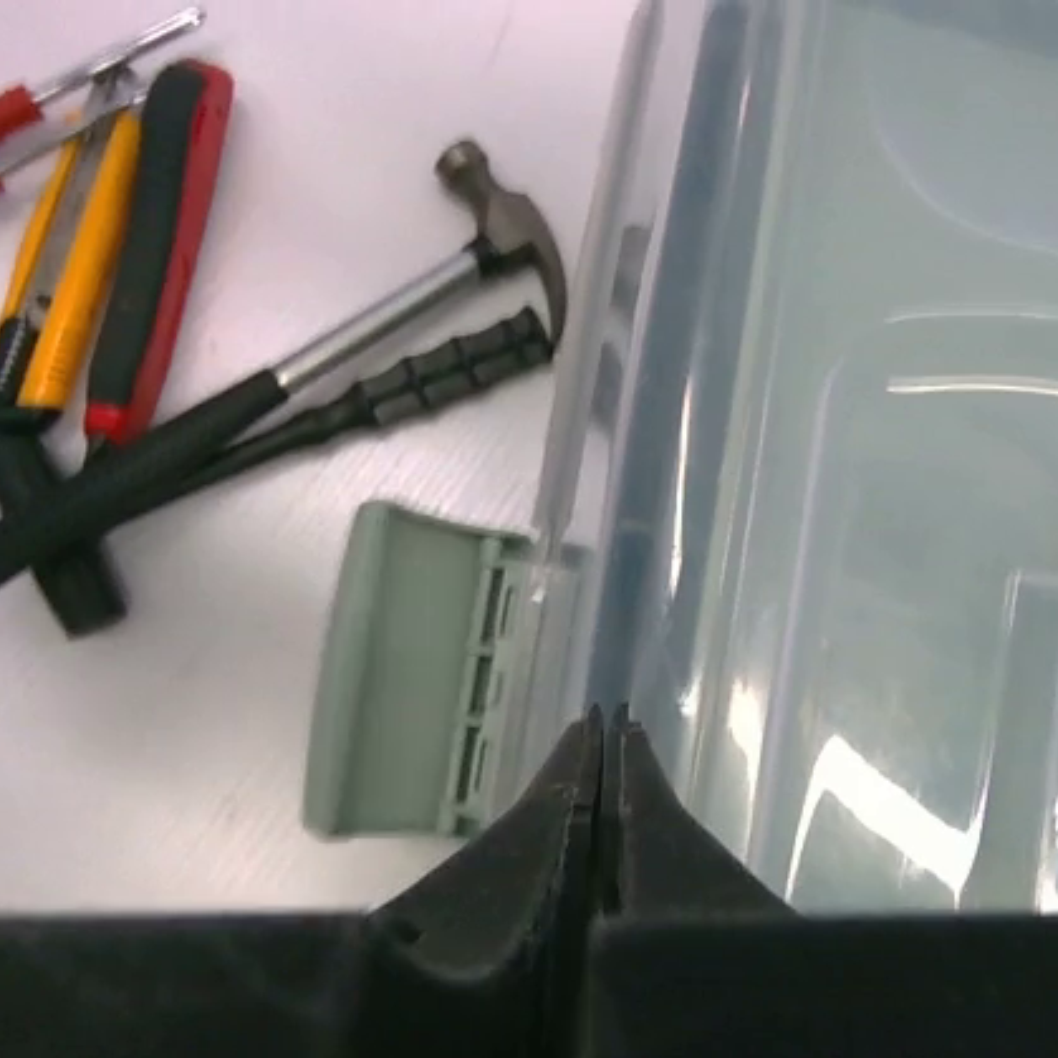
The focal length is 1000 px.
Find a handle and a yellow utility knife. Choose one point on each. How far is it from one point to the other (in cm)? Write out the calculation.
Handle: pixel (190, 99), depth ≈ 33.8 cm
Yellow utility knife: pixel (16, 385), depth ≈ 34.3 cm
Offset in the image plane ≈ 11.6 cm
Depth offset = 34.3 - 33.8 = 0.5 cm
Total distance = sqrt(offset in the image plane^2 + depth offset^2) = sqrt(11.6^2 + 0.5^2) = 11.6 cm
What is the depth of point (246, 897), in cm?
36.1
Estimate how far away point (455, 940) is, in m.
0.073
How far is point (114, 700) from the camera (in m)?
0.358
